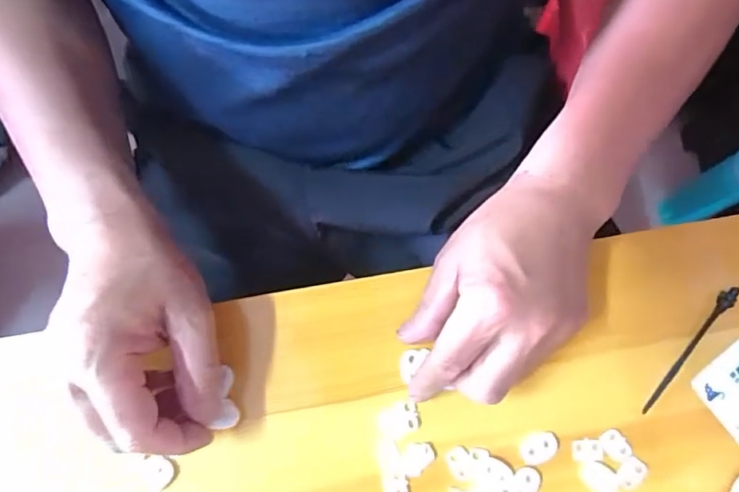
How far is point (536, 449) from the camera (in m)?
0.32
